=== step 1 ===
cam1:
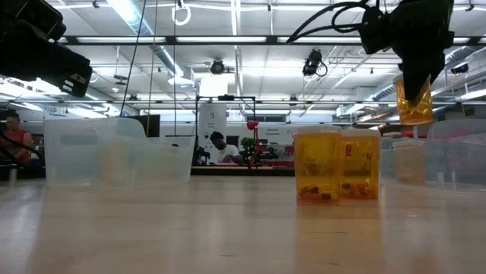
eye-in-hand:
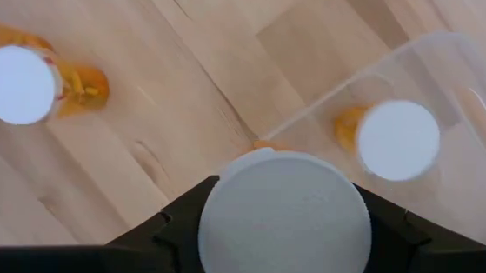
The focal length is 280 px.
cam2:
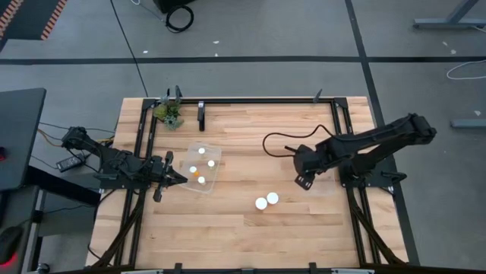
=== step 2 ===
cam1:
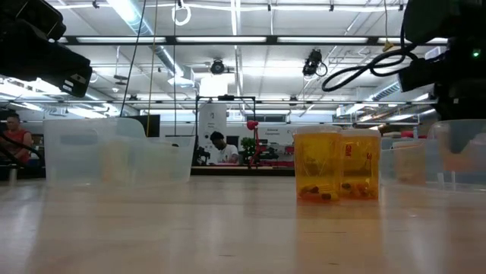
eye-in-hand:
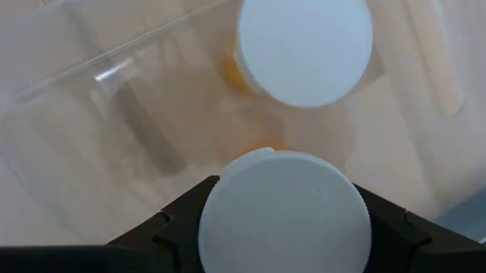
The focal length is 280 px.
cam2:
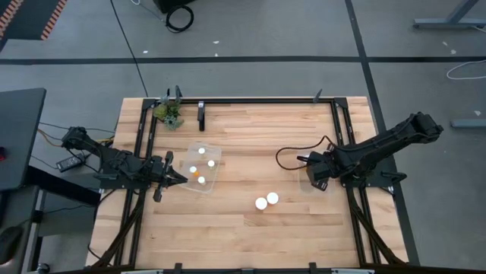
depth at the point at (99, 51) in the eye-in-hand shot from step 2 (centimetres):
14.1
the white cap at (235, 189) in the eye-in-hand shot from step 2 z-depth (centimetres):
6.7
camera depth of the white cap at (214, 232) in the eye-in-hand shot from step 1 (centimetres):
6.8
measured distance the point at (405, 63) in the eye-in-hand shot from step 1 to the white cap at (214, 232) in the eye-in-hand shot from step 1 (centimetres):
21.0
